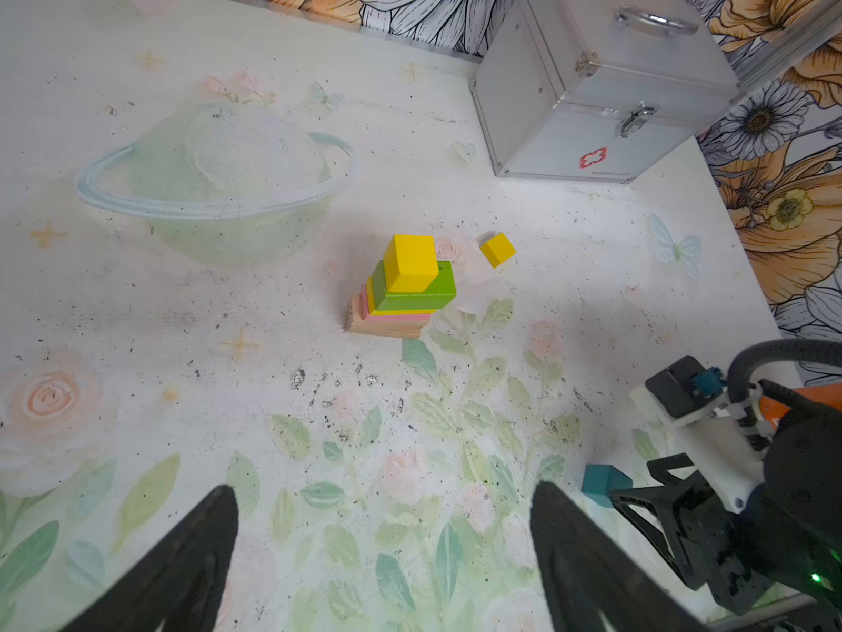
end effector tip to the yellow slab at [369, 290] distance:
220mm.
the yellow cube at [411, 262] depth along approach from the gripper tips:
170mm.
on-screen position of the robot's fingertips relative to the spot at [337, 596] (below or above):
Above.
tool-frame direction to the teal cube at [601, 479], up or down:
Down.
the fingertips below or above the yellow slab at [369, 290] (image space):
Below.
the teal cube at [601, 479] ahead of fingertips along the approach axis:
186mm.
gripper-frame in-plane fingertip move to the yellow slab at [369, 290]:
11mm left and 39mm down.
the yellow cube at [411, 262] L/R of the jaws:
Right.
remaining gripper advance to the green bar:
193mm.
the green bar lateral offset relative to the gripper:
40mm right.
